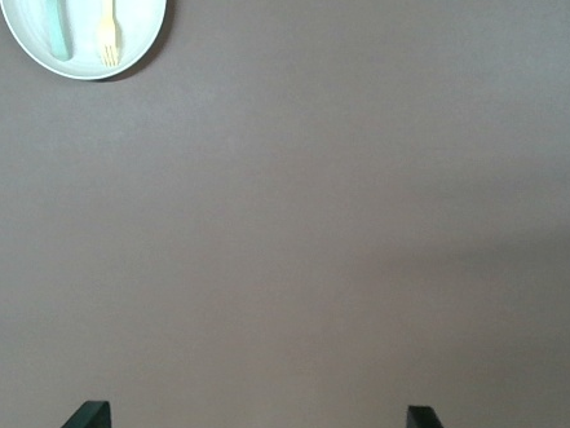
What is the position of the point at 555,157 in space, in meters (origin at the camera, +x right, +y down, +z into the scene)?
(0.340, -0.071, 0.627)

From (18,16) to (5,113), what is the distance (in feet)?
0.39

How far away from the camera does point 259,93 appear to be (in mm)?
630

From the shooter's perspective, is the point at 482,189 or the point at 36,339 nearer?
the point at 482,189

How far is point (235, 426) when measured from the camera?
2.294 ft

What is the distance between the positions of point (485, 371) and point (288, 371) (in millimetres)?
271

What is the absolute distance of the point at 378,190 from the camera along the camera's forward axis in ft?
2.11

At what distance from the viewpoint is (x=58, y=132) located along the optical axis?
2.122ft

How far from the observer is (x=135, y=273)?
67.1 cm

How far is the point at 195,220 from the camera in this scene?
25.85 inches

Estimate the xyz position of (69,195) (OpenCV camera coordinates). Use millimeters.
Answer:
(-282, -23, 659)

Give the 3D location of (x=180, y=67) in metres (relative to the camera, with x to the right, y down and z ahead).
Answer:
(-0.129, -0.179, 0.629)

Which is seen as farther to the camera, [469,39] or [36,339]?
[36,339]

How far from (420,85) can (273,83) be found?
0.18m

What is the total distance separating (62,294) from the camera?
67.9cm

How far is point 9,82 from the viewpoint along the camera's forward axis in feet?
2.10

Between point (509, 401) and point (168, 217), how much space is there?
0.53m

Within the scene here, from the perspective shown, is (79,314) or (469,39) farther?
(79,314)

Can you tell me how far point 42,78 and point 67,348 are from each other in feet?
1.19

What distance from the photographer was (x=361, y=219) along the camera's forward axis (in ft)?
2.13

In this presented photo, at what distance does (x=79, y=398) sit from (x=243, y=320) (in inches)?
10.58
